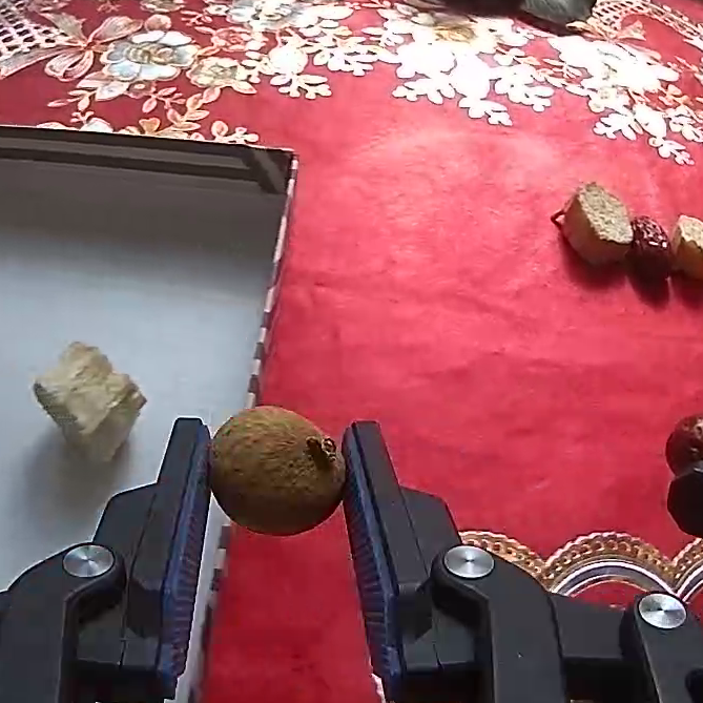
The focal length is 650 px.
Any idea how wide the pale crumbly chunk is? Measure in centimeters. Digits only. 2.8
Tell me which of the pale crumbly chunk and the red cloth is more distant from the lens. red cloth
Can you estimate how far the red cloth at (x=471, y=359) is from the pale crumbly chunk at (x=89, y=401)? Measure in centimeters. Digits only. 12.5
